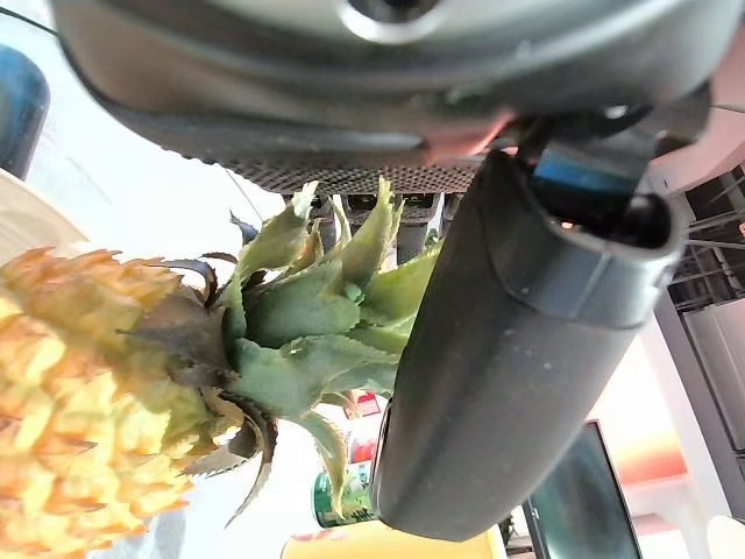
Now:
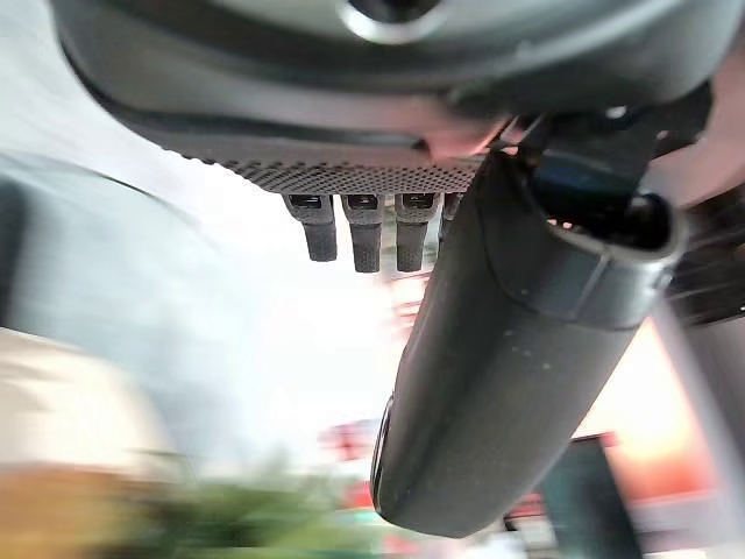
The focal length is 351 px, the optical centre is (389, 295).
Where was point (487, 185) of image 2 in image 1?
on the gripper
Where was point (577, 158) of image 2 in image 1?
on the gripper
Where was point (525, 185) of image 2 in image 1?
on the gripper
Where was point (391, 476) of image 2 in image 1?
on the gripper
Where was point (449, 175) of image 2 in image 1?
on the gripper
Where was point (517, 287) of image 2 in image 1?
on the gripper
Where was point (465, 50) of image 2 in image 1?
on the gripper
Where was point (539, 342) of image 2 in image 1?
on the gripper
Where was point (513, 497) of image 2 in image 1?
on the gripper
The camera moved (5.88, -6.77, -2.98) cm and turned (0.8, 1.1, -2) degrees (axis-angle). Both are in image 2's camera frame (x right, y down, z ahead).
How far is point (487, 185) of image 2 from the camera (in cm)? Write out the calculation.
Same point in image 1: it moves with the camera, so can't triangulate
Depth ≈ 5.5 cm
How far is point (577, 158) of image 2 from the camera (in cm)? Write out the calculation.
Same point in image 1: it moves with the camera, so can't triangulate
Depth ≈ 5.0 cm
